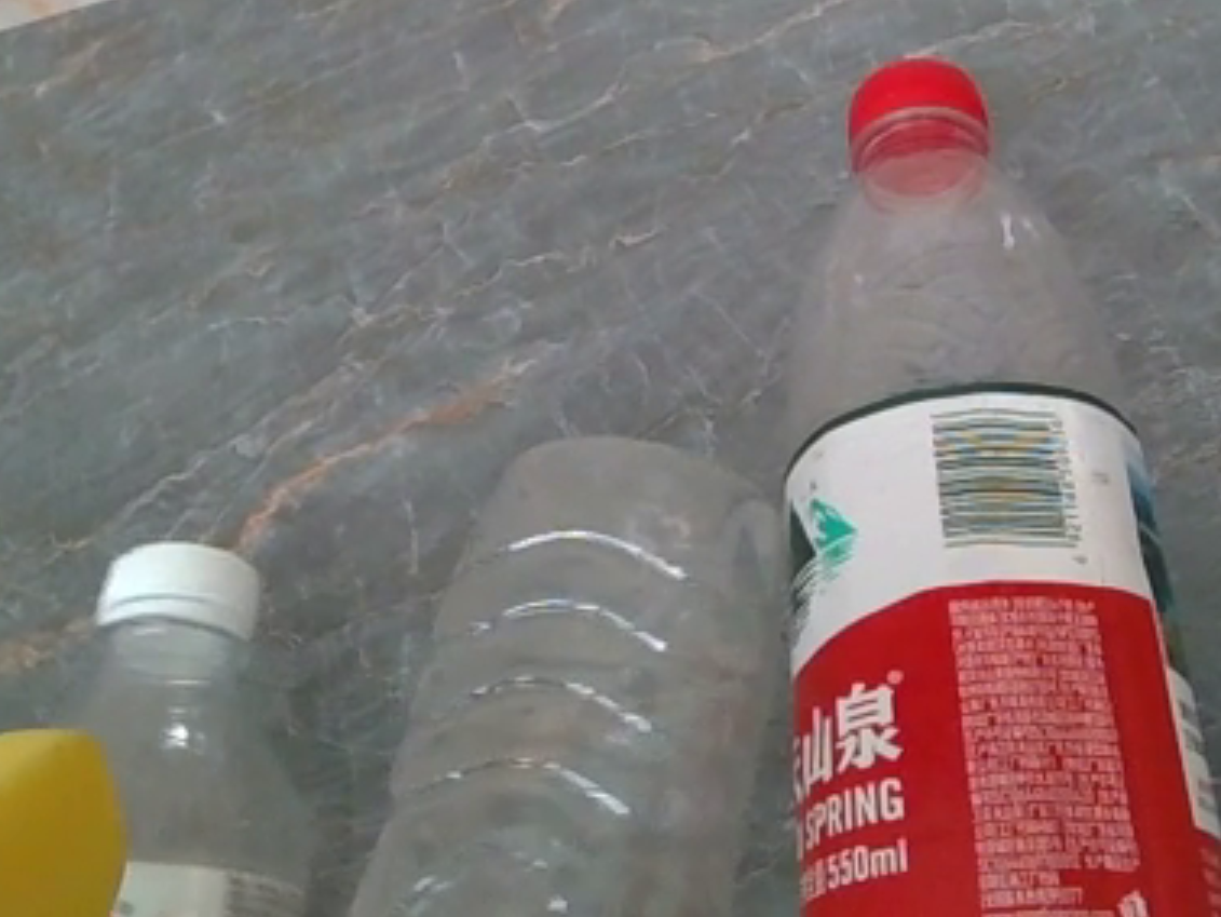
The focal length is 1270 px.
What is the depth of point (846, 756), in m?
0.192
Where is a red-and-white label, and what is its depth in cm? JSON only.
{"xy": [999, 750], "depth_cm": 18.1}
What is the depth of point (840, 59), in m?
0.370
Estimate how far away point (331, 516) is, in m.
0.329
